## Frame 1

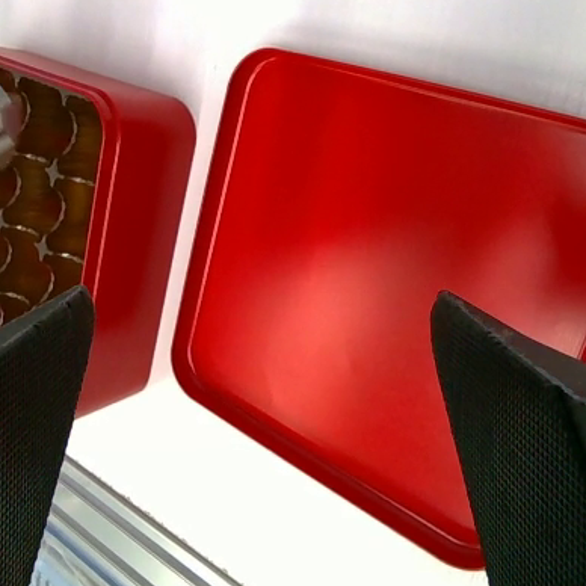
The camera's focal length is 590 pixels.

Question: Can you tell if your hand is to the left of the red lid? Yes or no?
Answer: Yes.

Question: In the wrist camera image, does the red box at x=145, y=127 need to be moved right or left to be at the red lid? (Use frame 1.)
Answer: Right.

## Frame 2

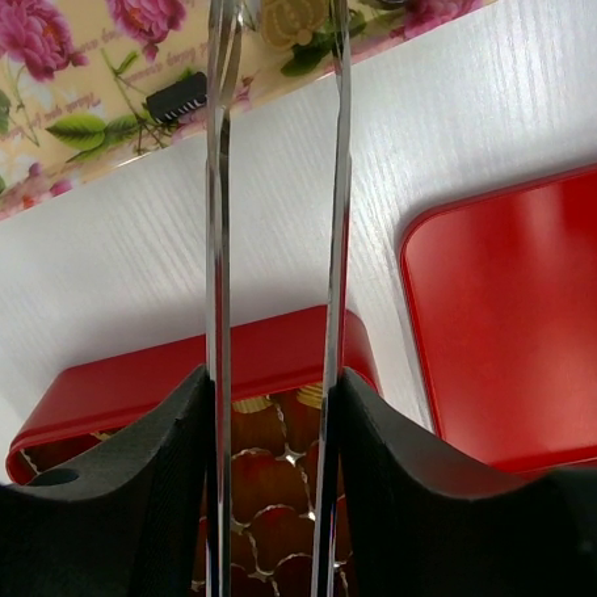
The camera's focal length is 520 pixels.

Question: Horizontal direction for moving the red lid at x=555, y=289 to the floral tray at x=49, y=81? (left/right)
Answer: Left.

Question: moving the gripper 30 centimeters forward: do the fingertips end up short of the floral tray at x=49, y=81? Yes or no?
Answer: No.

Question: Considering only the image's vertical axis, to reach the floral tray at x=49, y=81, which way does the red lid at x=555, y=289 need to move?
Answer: Up.

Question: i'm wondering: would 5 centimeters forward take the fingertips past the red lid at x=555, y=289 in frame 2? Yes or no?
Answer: No.

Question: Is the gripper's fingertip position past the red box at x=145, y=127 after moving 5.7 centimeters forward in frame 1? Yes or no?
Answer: No.

